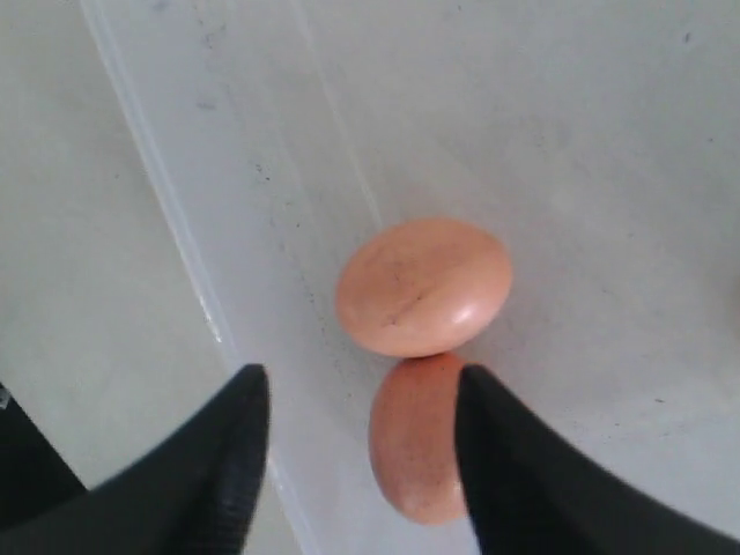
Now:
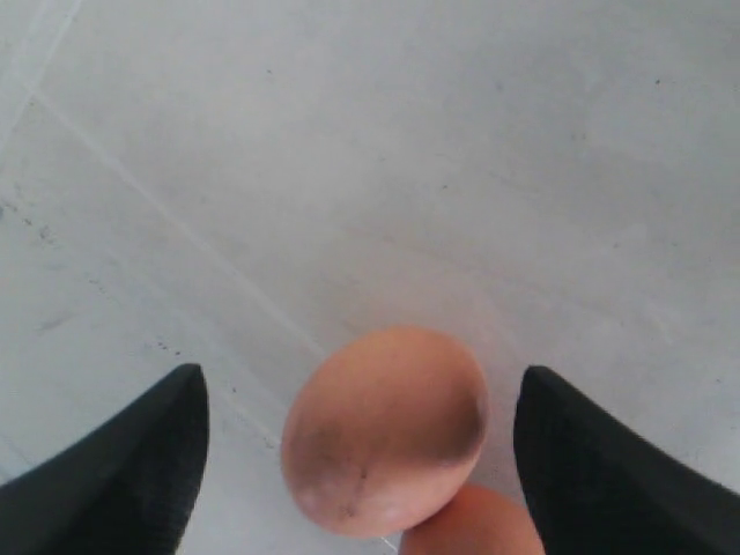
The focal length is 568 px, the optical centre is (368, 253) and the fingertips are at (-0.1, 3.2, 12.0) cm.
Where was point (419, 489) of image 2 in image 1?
[451, 324]
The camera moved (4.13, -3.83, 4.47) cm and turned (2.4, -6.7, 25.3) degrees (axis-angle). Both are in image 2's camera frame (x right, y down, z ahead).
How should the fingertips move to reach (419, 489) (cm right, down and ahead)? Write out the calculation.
Same point in image 1: (451, 324)
Lens distortion: small
Corrected for the turn = (451, 324) rotated by (-2.4, 6.7, -25.3) degrees = (547, 291)
Parallax in y = 291 - 489 = -198 px
Pixels from centre = 291 - 253 = 38 px
Depth = (focal length × move down - pixels from centre × move ahead) / parallax = (568 × (-3.83) - 38 × 4.47) / (-198) = (-2175.44 - 169.86) / (-198) = -2345.3 / (-198) = 11.8 cm
Right of the camera = (x - centre x) × depth / focal length = (419 - 368) × 11.8 / 568 = 1.1 cm
Down from the camera = (y - centre y) × depth / focal length = (489 - 253) × 11.8 / 568 = 4.9 cm
From the fingertips = (right, down, depth) - fingertips = (1.1, 4.9, 11.8) - (-0.1, 3.2, 12.0) = (1.2, 1.7, -0.2) cm
Between the fingers? maybe
